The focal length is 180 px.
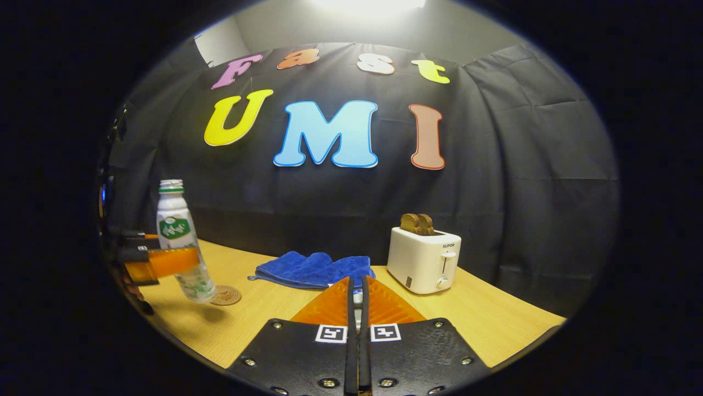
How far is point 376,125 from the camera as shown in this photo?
57.4 cm

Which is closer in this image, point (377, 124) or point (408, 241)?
point (408, 241)

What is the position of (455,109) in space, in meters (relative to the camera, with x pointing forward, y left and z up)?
(0.590, -0.467, 0.478)

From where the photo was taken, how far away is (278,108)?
1.842 feet

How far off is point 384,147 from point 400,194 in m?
0.19

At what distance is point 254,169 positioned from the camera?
0.55 m

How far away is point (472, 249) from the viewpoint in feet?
1.71

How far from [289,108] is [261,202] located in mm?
426

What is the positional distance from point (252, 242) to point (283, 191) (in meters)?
0.26

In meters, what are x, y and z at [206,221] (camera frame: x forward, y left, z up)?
(0.516, 0.586, -0.088)

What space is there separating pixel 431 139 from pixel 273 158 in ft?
1.94

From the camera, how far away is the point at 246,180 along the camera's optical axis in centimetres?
54.9

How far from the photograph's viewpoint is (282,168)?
555 mm

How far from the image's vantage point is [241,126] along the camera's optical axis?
535 mm

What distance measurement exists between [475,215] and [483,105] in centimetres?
58.3

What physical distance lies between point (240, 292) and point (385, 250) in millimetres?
475

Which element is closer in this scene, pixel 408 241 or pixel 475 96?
pixel 408 241

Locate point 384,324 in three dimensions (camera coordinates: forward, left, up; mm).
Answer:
(69, -16, -71)

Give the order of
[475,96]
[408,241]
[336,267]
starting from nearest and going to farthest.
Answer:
[408,241] → [336,267] → [475,96]

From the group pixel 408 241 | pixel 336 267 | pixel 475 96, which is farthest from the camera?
pixel 475 96

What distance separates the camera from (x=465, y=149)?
58.3 cm

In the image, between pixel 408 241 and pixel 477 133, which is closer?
pixel 408 241

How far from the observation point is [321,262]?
473 millimetres
